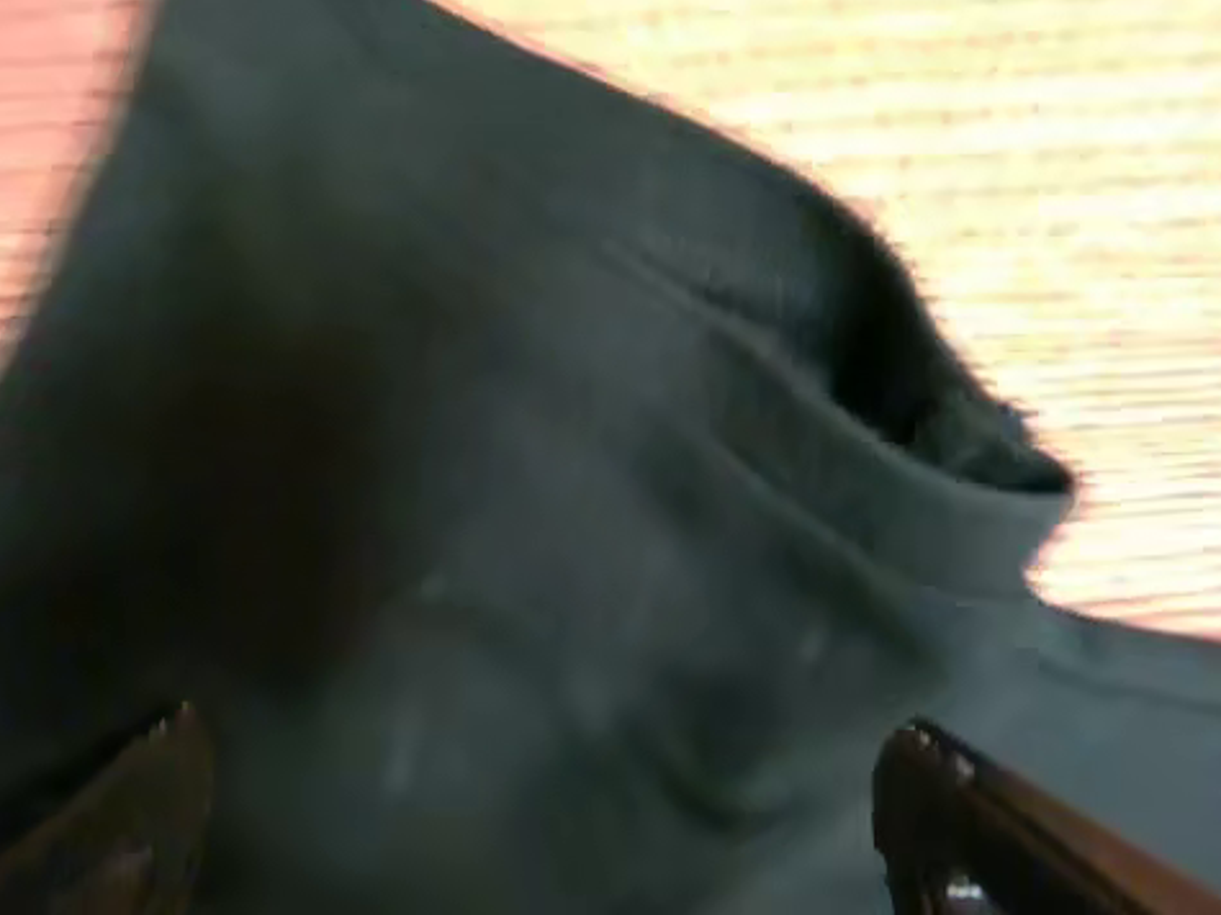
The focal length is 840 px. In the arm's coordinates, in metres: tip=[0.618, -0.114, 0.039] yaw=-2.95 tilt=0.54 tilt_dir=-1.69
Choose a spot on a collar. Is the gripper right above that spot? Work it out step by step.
Collar: pixel (882, 430)
Spot straight below the gripper: (500, 682)
Error right in the image ≈ 0.064 m
Error up in the image ≈ 0.041 m
Image right, in the arm's axes = (cos(yaw), sin(yaw)) = (cos(-2.95), sin(-2.95)) = (-0.982, -0.190)
Image up, in the arm's axes = (-sin(yaw), cos(yaw)) = (0.190, -0.982)
Move = error right × image right + error up × image up = 0.064 × (-0.982, -0.190) + 0.041 × (0.190, -0.982) = (-0.055, -0.052) m
New position = tip + move = (0.618, -0.114) + (-0.055, -0.052) = (0.563, -0.166) m
Length of the move = √((-0.055)² + (-0.052)²) = 0.076 m
Lined up (within 0.02 m)? 0.076 ≥ 0.02, so no
